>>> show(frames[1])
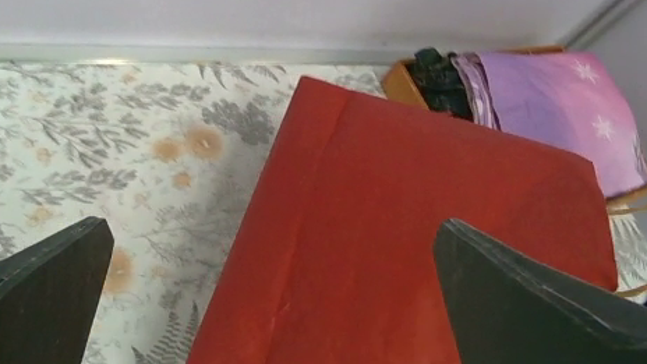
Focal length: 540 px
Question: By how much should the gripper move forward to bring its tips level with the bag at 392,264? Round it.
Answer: The bag at 392,264: 4 in.

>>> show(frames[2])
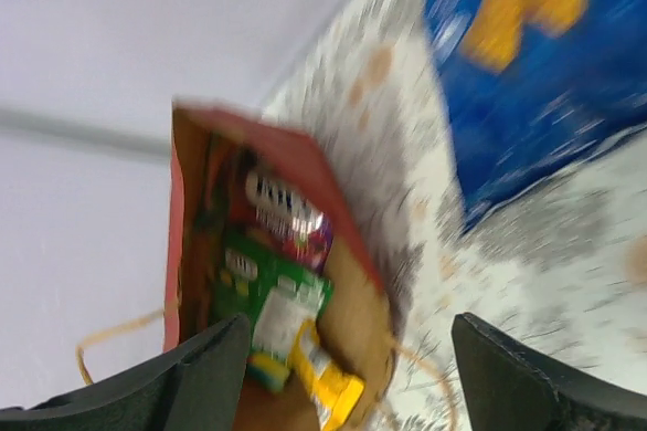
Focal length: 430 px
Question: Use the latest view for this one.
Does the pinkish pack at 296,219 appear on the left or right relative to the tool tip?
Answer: Going by the photo, left.

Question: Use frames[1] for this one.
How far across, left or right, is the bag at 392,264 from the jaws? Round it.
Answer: I'd say 3 in to the right.

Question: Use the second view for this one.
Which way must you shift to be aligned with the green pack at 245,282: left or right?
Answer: Should be left.

